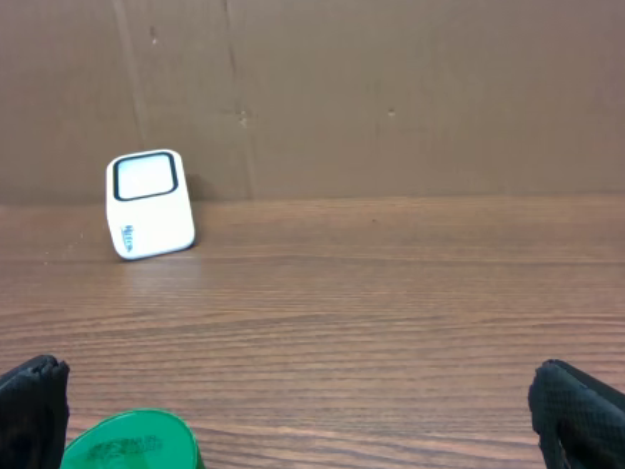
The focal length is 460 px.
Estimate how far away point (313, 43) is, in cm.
55.5
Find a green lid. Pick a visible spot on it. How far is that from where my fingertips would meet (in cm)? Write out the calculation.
Where the fingertips would meet: pixel (310, 382), depth: about 9.5 cm
Green lid: pixel (141, 441), depth: about 20.7 cm
Ahead = object depth - fingertip depth = 20.7 - 9.5 = 11.2 cm
Right of the fingertips: about -7.6 cm
Down from the fingertips: about 6.8 cm
Distance = sqrt(ahead^2 + right^2 + down^2) = sqrt(11.2^2 + (-7.6)^2 + 6.8^2) = 15.1 cm
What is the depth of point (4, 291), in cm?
48.3
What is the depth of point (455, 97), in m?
0.558
